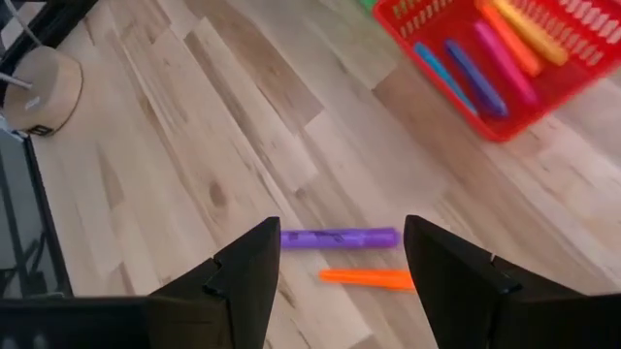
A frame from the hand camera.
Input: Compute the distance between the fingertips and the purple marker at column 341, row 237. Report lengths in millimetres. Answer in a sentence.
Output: The distance from the fingertips to the purple marker at column 341, row 237 is 174 mm.
